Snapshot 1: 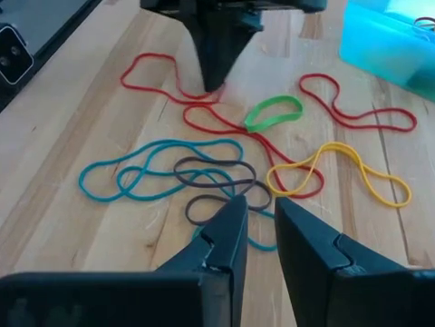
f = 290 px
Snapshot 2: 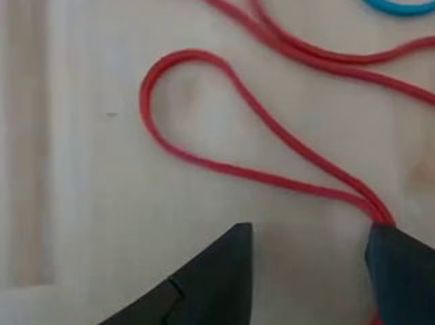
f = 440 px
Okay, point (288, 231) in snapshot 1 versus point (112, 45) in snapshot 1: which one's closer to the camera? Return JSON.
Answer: {"value": "point (288, 231) in snapshot 1"}
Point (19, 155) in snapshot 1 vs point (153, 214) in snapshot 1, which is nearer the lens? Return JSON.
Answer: {"value": "point (153, 214) in snapshot 1"}
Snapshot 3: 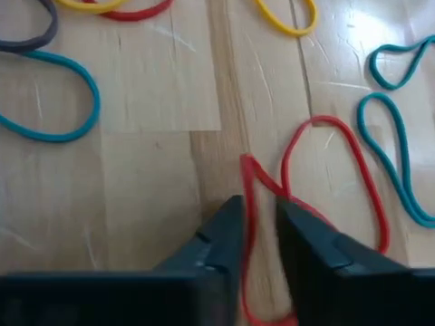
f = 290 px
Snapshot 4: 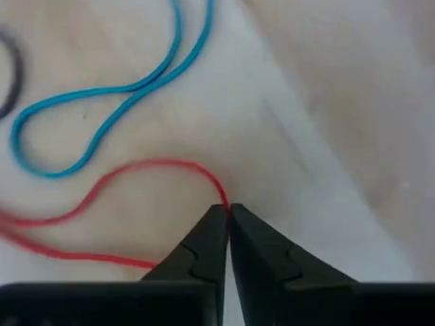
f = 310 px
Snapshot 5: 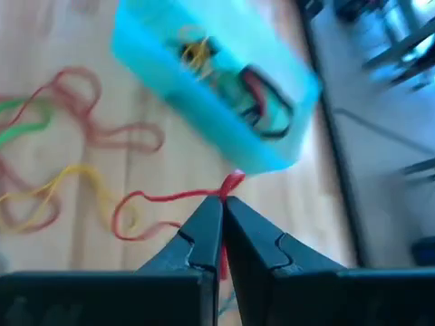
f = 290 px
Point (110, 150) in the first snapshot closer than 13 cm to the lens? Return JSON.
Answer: {"value": false}
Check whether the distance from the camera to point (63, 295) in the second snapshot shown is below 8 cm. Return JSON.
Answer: {"value": false}
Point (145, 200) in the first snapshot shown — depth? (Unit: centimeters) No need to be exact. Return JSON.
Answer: {"value_cm": 23}
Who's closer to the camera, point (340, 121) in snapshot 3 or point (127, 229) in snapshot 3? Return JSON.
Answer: {"value": "point (127, 229) in snapshot 3"}
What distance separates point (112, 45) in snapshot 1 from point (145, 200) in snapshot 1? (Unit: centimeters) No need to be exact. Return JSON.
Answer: {"value_cm": 23}
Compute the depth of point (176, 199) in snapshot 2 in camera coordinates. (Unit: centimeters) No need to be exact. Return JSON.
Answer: {"value_cm": 11}
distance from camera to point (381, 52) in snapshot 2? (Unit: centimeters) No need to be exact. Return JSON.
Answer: {"value_cm": 11}
